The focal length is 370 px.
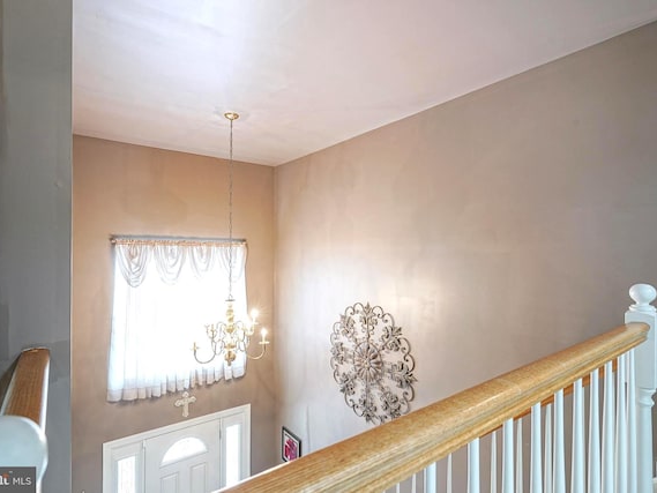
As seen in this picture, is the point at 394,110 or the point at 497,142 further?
the point at 394,110

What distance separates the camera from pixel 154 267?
4.17m

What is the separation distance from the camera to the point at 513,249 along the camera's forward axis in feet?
8.25

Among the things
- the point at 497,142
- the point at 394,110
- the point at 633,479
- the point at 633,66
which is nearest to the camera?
the point at 633,479

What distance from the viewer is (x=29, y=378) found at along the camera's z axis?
30.4 inches

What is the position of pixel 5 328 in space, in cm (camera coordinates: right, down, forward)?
(-83, 21, 94)

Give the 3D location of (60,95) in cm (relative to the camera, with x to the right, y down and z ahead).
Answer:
(-74, -42, 102)

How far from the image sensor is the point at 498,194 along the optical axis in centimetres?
261

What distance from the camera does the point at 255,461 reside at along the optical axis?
4.87m

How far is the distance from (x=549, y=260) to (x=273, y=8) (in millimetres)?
2169

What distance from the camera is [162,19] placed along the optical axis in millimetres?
1977

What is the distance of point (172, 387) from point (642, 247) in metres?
4.48

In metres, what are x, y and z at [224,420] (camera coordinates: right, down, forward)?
(-1.32, 2.21, 4.67)

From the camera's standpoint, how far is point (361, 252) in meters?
3.77

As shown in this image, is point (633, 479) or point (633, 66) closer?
point (633, 479)

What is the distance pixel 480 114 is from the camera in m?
2.72

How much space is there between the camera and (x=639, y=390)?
1469 millimetres

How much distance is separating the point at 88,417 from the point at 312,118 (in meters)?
3.83

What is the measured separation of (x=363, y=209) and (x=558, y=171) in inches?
71.5

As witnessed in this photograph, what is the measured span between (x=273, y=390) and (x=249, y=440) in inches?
26.1

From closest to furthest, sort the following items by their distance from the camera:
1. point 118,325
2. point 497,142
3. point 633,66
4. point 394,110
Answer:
point 633,66
point 497,142
point 394,110
point 118,325

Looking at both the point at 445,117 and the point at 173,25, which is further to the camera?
the point at 445,117

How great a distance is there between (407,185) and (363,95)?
2.85ft
